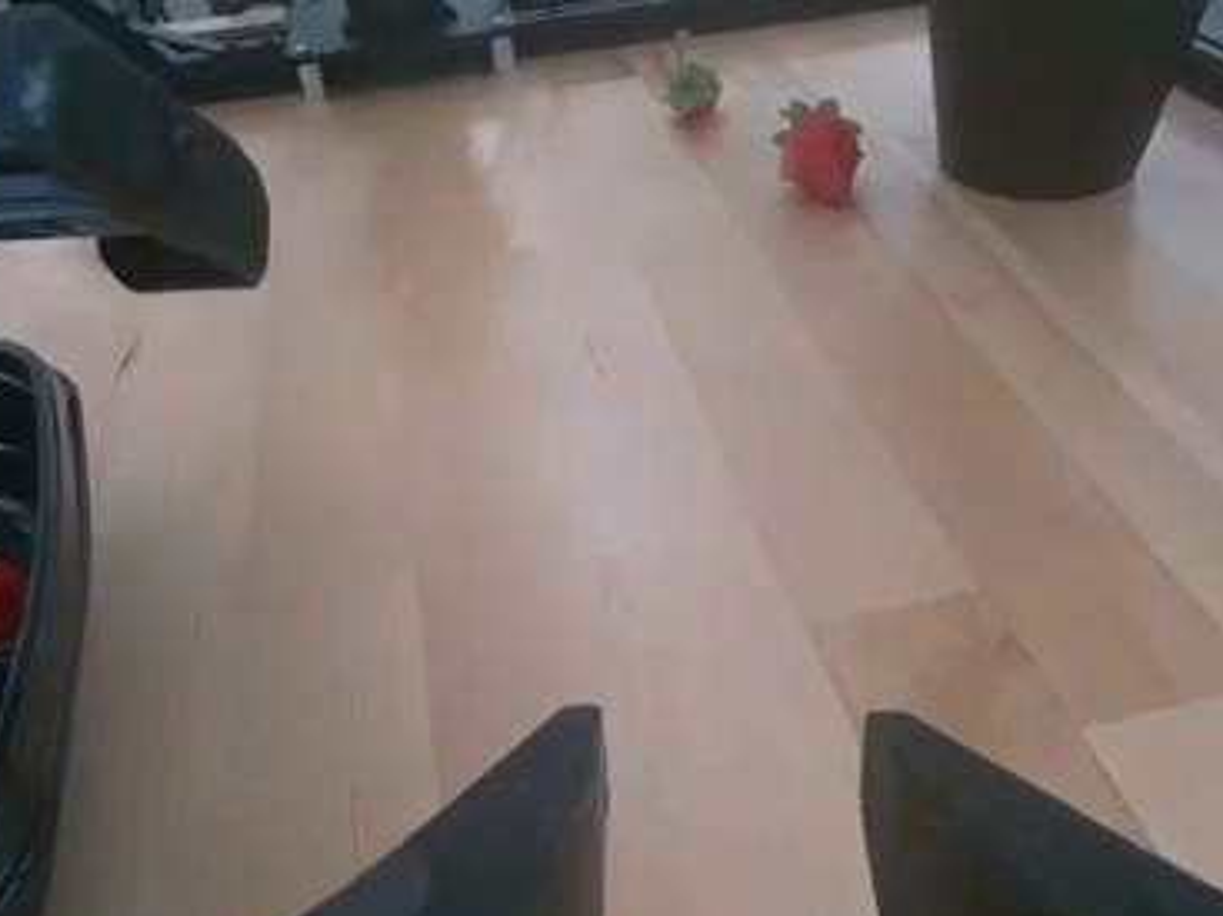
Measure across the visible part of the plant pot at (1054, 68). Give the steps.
Actual size ≈ 8.4 cm
Opposite edges: (938, 99), (1164, 99)
Size in the image = 1164 - 938 = 226 px
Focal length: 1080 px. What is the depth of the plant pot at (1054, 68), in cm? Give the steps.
Depth = focal length · actual size / size in the image = 1080 · 8.4 / 226 = 40.1 cm
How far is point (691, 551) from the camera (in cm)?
29.0
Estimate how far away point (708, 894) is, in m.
0.213
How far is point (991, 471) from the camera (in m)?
0.306
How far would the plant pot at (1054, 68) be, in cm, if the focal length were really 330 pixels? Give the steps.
Depth = focal length · actual size / size in the image = 330 · 8.4 / 226 = 12.3 cm
